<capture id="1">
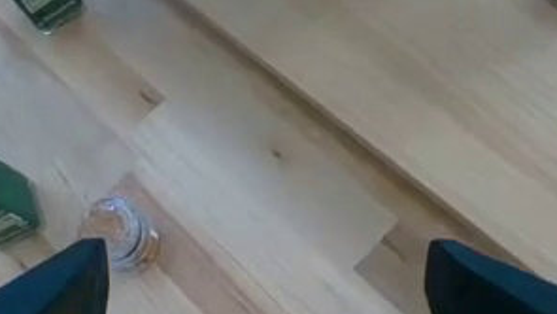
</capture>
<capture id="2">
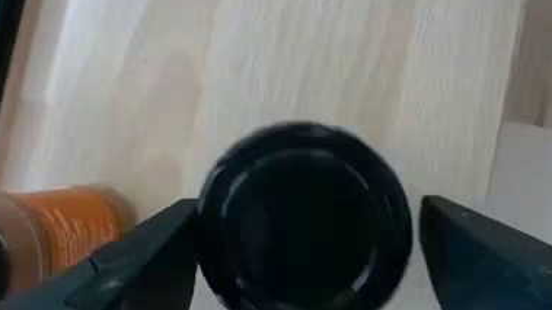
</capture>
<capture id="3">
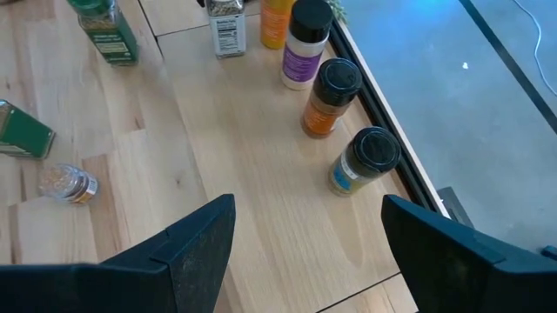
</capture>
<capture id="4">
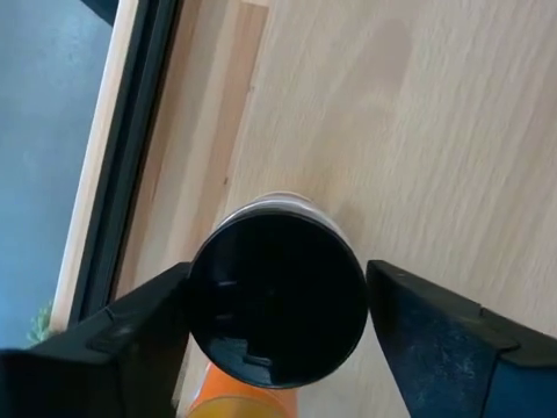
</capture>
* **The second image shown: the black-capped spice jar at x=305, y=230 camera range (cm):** 9.5
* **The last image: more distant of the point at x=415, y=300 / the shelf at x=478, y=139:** shelf at x=478, y=139
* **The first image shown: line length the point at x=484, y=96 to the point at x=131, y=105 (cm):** 24.0
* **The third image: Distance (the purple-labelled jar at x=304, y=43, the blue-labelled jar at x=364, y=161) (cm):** 14.6
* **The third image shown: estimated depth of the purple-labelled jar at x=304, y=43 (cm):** 30.4
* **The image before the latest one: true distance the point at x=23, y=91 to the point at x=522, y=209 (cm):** 171.2
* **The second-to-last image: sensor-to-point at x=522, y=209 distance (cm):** 125.8
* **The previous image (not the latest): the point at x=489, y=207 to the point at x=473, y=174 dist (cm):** 15.8
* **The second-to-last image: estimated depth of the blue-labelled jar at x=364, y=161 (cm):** 24.6
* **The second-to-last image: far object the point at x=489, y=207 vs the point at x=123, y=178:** point at x=489, y=207
